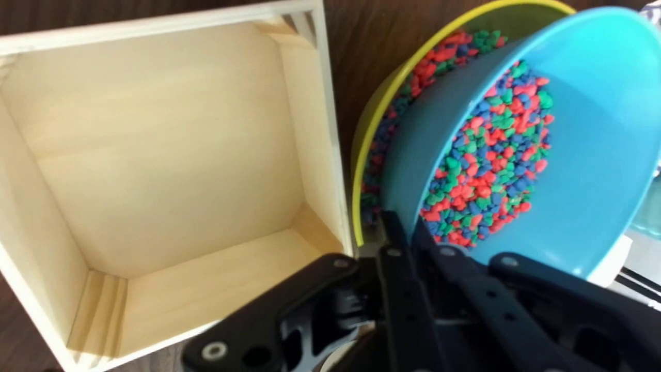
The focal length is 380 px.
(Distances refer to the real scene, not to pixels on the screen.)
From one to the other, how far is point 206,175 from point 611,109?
0.224m

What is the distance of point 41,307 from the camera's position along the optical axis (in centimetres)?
14.3

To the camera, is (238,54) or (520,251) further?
(520,251)

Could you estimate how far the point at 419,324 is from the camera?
3.39 inches

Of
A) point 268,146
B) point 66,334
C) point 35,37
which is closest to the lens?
point 35,37

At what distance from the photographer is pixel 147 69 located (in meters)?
0.175

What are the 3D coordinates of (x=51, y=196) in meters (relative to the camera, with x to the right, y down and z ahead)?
(-0.133, 0.003, 0.179)

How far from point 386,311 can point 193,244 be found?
0.156m

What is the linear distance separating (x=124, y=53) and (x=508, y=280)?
0.179 m

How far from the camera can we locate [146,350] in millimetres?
169

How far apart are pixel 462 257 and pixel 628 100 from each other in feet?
0.492

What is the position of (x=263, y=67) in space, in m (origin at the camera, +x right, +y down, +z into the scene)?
(-0.036, -0.062, 0.195)

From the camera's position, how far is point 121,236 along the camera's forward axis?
0.200 m

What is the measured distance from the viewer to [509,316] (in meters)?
0.089

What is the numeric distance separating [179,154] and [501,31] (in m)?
0.185

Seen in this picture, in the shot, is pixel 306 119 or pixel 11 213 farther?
pixel 306 119

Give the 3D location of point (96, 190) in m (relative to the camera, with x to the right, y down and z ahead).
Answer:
(-0.116, 0.001, 0.186)

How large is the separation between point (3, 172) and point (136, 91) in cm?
6.1

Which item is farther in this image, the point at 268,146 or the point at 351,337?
the point at 268,146

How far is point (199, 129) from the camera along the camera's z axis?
19.4 cm

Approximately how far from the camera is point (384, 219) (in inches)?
6.22

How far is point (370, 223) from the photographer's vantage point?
206mm

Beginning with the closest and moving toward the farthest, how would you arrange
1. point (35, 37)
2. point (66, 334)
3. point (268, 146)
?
point (35, 37), point (66, 334), point (268, 146)
